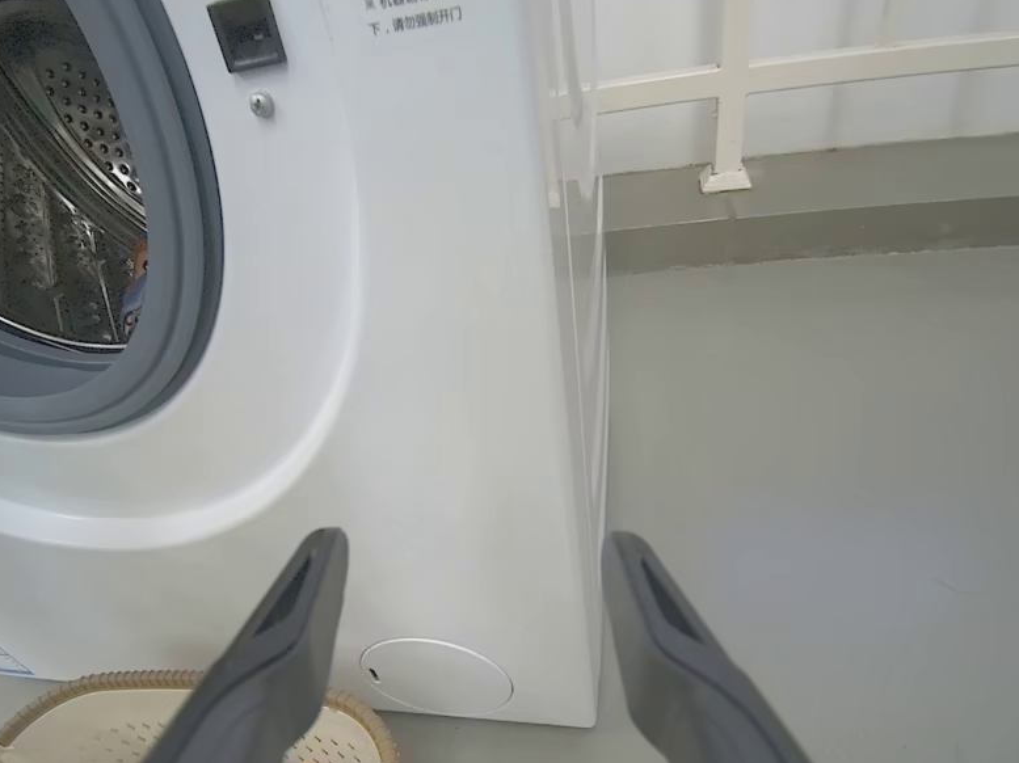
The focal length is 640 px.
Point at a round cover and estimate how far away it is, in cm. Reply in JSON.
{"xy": [436, 674], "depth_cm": 41.8}
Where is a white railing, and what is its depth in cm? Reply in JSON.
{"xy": [731, 91], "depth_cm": 84.7}
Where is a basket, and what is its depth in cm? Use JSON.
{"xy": [62, 759], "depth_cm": 41.6}
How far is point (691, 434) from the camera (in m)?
0.669
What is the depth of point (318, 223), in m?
0.245
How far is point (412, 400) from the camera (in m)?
0.273
